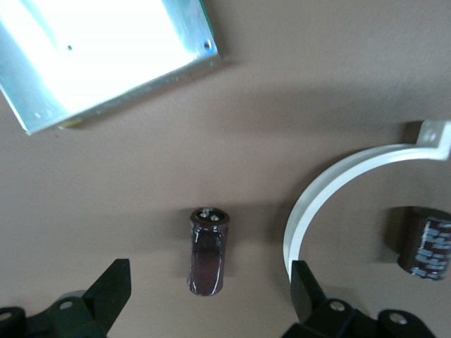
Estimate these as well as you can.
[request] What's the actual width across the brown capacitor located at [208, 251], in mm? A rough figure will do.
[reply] 25
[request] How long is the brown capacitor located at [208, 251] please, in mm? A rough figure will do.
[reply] 68
